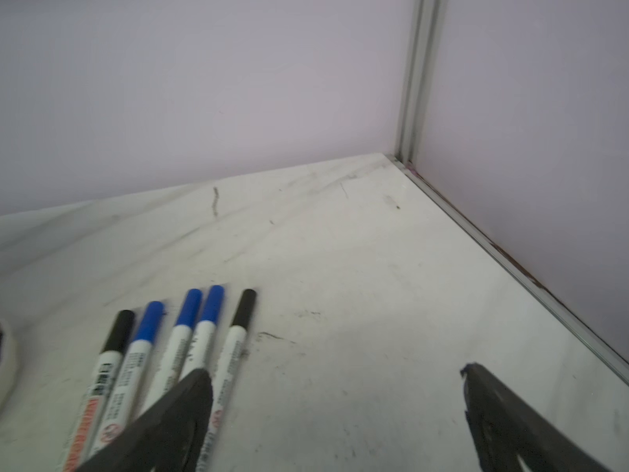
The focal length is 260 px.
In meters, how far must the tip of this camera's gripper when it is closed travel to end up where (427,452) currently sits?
0.114

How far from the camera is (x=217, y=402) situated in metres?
0.186

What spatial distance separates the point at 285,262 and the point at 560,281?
0.278m

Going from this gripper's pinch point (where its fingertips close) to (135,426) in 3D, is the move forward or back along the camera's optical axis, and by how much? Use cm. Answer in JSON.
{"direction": "back", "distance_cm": 2.4}

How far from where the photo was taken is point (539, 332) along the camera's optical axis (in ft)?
0.670

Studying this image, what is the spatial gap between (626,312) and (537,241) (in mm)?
85

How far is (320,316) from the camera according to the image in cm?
22.8

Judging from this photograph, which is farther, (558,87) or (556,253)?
(556,253)

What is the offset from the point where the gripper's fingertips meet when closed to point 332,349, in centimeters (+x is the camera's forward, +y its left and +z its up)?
(11.1, -0.9, -3.4)

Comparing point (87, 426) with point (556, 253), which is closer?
point (87, 426)

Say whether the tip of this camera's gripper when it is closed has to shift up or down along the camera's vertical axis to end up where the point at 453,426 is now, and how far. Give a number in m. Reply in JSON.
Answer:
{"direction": "down", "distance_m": 0.066}

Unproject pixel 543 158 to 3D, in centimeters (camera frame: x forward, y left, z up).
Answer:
(24.1, -22.5, 7.1)

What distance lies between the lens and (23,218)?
351 mm

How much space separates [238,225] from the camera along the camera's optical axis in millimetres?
323

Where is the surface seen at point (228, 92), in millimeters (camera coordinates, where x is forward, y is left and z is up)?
(356, 113, 180)

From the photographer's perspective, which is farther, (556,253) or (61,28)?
(61,28)

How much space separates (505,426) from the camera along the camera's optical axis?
0.069 metres

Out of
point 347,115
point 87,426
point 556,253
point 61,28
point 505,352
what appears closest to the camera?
point 87,426

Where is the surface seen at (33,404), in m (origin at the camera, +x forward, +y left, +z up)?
(0.193, 0.186, -0.105)

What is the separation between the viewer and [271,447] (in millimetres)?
166

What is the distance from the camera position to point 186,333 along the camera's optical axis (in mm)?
214

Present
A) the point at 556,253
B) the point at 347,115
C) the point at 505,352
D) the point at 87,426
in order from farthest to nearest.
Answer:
the point at 347,115, the point at 556,253, the point at 505,352, the point at 87,426

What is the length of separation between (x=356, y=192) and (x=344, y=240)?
9.5 cm

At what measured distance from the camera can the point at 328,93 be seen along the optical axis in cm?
38.8

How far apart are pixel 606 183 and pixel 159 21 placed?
1.518ft

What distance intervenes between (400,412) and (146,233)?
31.2 cm

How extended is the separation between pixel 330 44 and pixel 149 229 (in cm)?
32.1
